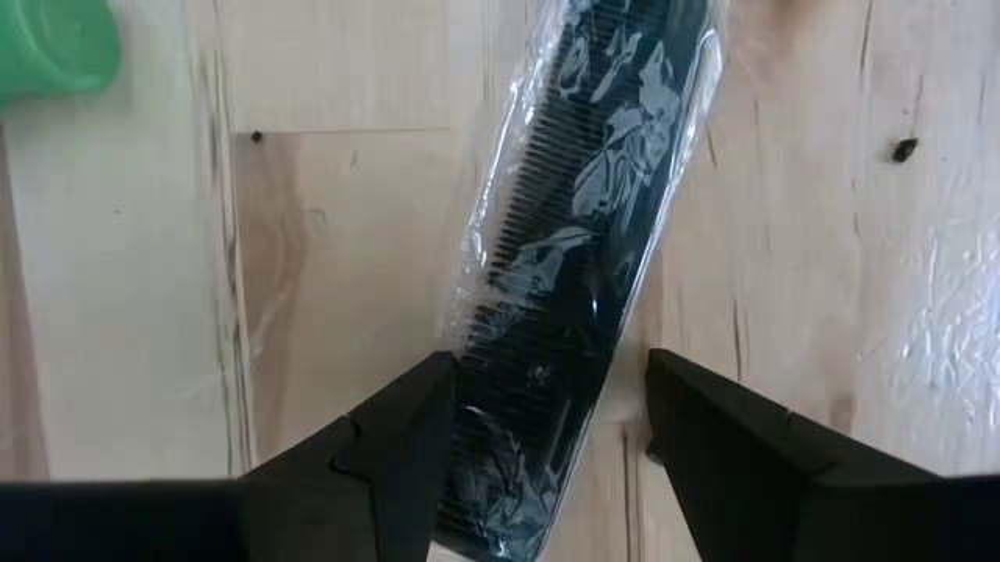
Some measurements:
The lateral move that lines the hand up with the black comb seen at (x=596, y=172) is 5 mm to the right.
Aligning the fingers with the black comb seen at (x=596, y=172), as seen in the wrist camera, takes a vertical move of 42 mm up.
